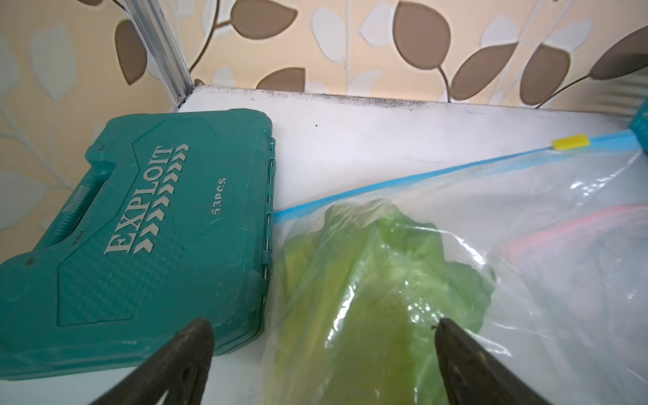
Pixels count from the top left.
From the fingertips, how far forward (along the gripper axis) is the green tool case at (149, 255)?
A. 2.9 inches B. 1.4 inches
A

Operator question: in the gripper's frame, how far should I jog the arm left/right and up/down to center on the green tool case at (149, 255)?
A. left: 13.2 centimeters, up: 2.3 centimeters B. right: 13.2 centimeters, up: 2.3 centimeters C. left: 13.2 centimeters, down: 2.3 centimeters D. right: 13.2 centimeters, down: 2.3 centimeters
C

